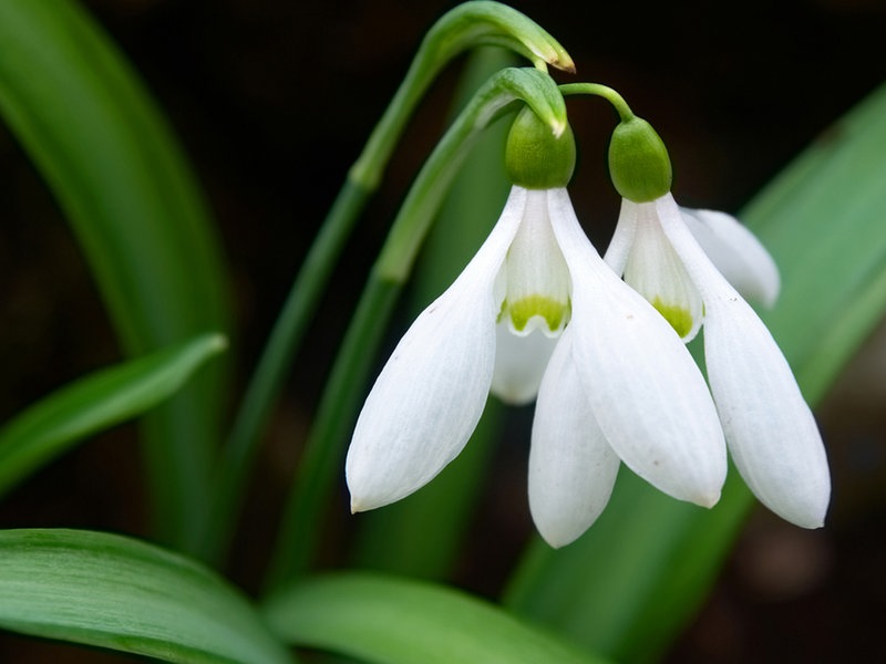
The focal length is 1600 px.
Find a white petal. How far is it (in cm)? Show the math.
Pixel: (756, 394)
Opposite edges: (669, 197), (813, 526)
Size in pixels = √((813 - 669)² + (526 - 197)²) = 359 px
Real size ≈ 2.0 cm
Distance = focal length × real size / size in pixels = 1600 × 2.0 / 359 = 8.9 cm
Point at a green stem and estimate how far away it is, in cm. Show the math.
Pixel: (383, 302)
Opposite edges: (266, 582), (511, 69)
Size in pixels = √((511 - 266)² + (582 - 69)²) = 569 px
Real size ≈ 4.0 cm
Distance = focal length × real size / size in pixels = 1600 × 4.0 / 569 = 11.2 cm
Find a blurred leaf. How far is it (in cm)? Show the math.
Pixel: (407, 624)
Opposite edges: (265, 605), (600, 660)
Size in pixels = √((600 - 265)² + (660 - 605)²) = 339 px
Real size ≈ 2.3 cm
Distance = focal length × real size / size in pixels = 1600 × 2.3 / 339 = 10.9 cm
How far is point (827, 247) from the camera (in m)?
0.129
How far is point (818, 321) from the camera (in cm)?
12.4
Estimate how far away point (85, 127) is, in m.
0.123
